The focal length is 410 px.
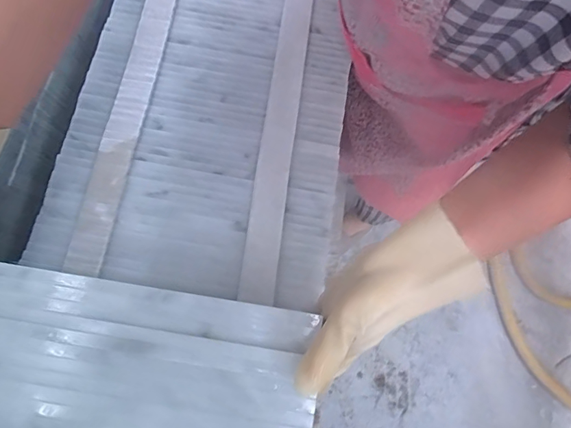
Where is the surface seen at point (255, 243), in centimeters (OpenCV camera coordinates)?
(-3.1, 3.1, 43.5)

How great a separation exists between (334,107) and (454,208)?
232 millimetres

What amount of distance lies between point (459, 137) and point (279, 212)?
0.215 m

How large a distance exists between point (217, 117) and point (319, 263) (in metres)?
0.206

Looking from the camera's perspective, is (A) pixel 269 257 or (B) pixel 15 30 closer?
(B) pixel 15 30

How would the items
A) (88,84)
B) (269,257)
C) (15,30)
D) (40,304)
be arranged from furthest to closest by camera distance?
1. (88,84)
2. (269,257)
3. (40,304)
4. (15,30)

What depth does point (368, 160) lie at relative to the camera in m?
0.612

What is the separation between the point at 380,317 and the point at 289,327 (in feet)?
0.223

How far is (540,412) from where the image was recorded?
1.028 metres

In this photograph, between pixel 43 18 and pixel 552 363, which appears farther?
pixel 552 363

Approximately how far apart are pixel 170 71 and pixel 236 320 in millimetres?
328

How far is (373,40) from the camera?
406mm

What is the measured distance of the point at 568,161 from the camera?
0.860 feet

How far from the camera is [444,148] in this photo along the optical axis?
0.479 m

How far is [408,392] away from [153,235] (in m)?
0.842

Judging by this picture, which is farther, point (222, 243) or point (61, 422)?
point (222, 243)

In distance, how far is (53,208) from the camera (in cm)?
44.3

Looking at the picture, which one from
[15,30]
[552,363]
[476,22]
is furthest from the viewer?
[552,363]

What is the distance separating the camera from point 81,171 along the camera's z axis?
45.2cm

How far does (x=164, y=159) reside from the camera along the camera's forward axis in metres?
0.464

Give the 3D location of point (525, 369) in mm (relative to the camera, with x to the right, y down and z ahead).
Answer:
(620, 402, 1053)

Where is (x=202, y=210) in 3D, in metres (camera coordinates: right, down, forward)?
(-0.089, -0.004, 0.447)

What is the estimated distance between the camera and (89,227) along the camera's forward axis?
1.420 feet
